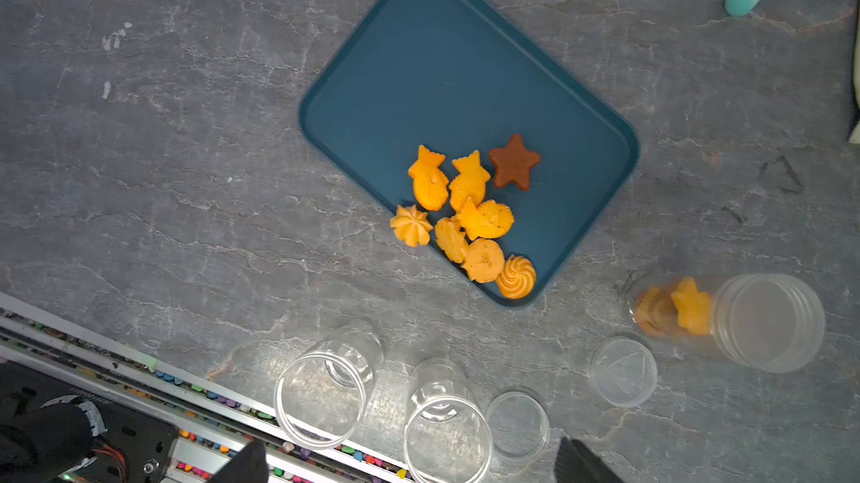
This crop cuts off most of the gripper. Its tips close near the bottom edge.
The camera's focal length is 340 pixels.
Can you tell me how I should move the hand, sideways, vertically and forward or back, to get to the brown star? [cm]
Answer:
right: 9.9, then up: 2.8, then forward: 28.5
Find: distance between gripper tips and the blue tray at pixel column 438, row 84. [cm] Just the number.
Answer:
35.2
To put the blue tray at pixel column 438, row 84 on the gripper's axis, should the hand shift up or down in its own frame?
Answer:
up
